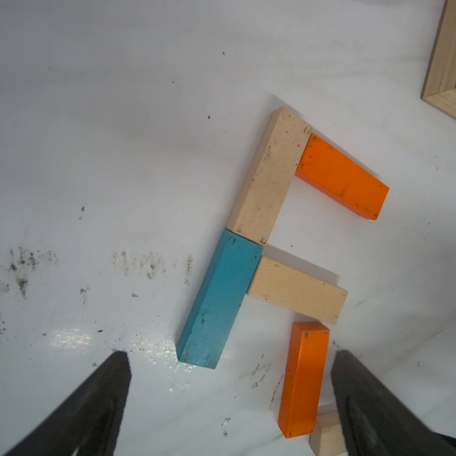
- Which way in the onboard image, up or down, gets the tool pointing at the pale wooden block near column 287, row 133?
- Up.
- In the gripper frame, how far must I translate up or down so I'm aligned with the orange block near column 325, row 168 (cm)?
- 3.4 cm up.
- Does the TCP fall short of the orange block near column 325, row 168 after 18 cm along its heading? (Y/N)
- N.
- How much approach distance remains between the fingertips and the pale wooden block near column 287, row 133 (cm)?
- 12.5 cm.
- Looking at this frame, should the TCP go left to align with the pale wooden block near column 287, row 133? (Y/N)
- N.
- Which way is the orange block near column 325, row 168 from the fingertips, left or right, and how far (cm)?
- 7.1 cm to the right.
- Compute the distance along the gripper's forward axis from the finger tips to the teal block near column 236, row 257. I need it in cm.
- 8.7 cm.
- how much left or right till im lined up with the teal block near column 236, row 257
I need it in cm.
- 0.3 cm to the right.
